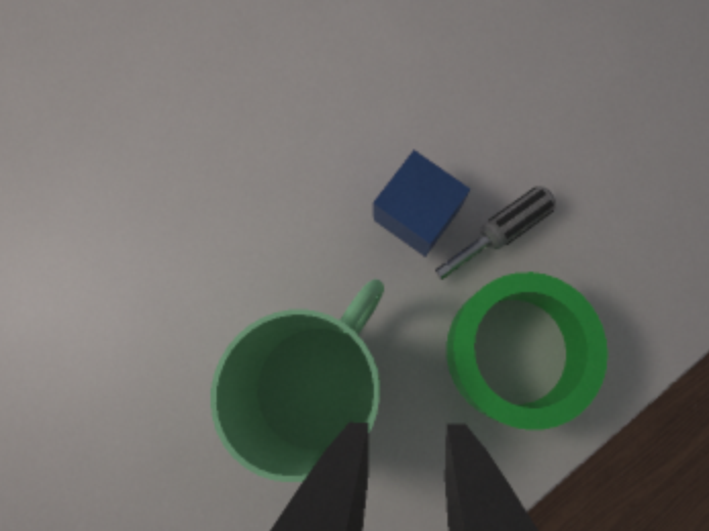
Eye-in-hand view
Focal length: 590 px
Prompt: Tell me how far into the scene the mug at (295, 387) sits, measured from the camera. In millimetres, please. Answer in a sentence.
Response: It's 432 mm away.

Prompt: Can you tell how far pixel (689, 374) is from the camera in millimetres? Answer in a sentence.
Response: I'd say 1290 mm.

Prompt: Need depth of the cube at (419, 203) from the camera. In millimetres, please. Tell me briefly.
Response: Maybe 405 mm.

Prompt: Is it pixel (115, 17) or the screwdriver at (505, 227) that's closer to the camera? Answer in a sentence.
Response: The nearer one is the screwdriver at (505, 227).

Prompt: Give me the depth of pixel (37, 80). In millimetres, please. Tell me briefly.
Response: Estimated at 488 mm.

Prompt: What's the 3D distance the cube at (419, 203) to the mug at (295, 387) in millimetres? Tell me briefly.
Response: About 158 mm apart.

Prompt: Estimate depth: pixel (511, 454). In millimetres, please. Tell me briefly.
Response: Roughly 420 mm.

